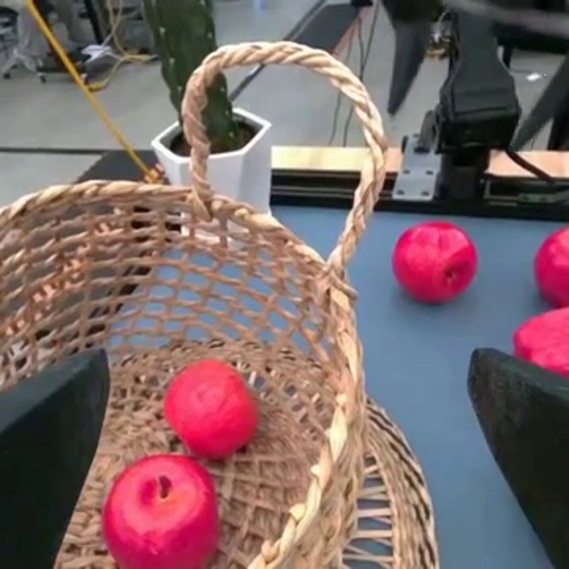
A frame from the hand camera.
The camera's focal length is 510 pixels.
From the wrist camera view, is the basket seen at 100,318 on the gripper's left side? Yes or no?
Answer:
Yes.
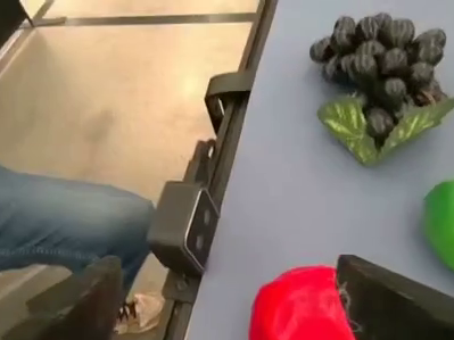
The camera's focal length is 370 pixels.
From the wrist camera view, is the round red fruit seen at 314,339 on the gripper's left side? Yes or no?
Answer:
No.
